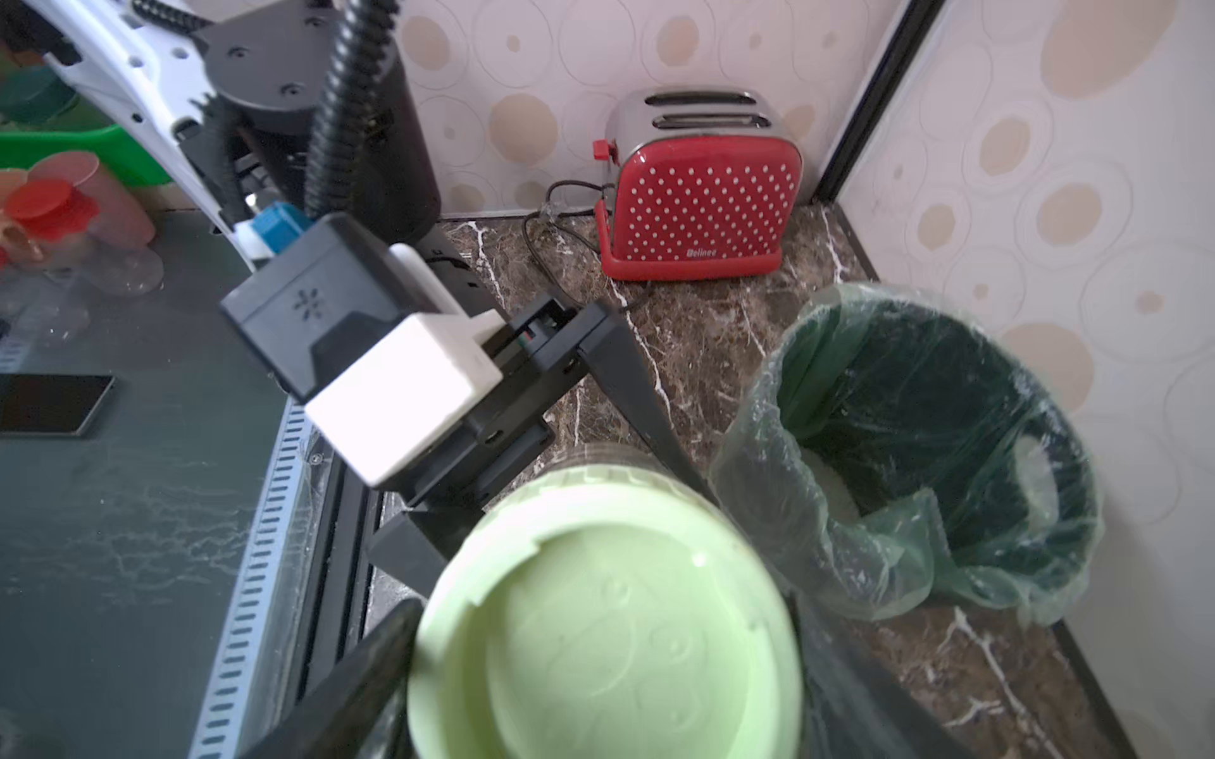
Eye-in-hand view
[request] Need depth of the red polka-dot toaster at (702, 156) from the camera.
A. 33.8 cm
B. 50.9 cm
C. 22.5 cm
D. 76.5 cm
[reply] B. 50.9 cm
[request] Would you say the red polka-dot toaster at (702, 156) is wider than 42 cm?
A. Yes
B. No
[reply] B. No
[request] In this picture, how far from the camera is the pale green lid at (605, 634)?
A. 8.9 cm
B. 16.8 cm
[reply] A. 8.9 cm
